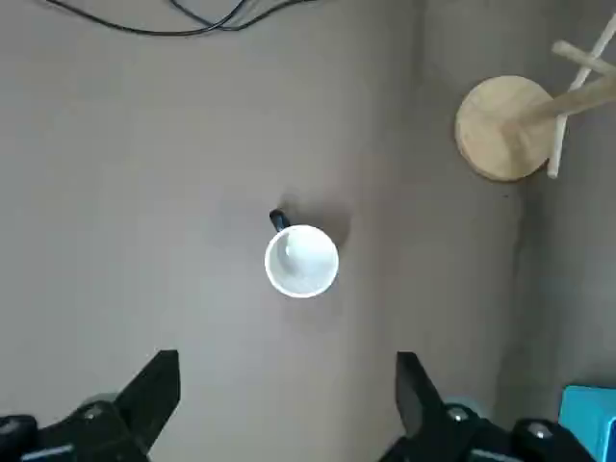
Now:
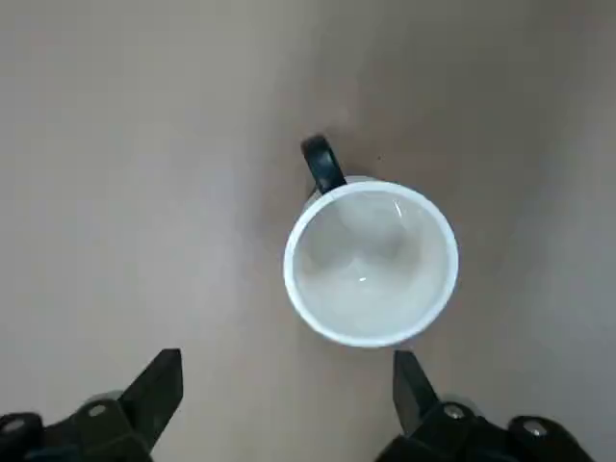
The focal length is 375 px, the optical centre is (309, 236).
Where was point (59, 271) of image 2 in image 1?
[159, 288]
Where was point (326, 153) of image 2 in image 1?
[280, 215]
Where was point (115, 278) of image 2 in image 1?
[187, 288]
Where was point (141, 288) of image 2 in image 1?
[201, 292]
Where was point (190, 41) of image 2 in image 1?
[219, 173]
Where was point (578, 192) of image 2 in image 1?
[413, 219]
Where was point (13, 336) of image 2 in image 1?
[136, 326]
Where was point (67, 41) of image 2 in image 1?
[165, 179]
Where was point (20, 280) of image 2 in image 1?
[140, 295]
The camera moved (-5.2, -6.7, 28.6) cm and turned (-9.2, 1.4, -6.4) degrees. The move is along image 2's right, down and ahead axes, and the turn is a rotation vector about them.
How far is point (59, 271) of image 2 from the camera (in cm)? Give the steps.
In image 1: (159, 288)
Lens distortion: small
With the camera's turn undone = (159, 288) rotated by (9.2, -1.4, 6.4) degrees = (148, 210)
Shift in x = 148 − 59 = 89 px
Pixels from centre = 148 − 309 = -161 px
Depth = (focal length × move right − pixels from centre × move ahead) / shift = (375 × (-5.2) − (-161) × 28.6) / 89 = (-1950 − (-4604.6)) / 89 = 2654.6 / 89 = 29.8 cm
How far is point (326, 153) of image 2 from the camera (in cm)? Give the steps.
In image 1: (280, 215)
Lens distortion: small
With the camera's turn undone = (280, 215) rotated by (9.2, -1.4, 6.4) degrees = (276, 150)
Shift in x = 276 − 326 = -50 px
Pixels from centre = 276 − 309 = -33 px
Depth = (focal length × move right − pixels from centre × move ahead) / shift = (375 × (-5.2) − (-33) × 28.6) / (-50) = (-1950 − (-943.8)) / (-50) = -1006.2 / (-50) = 20.1 cm
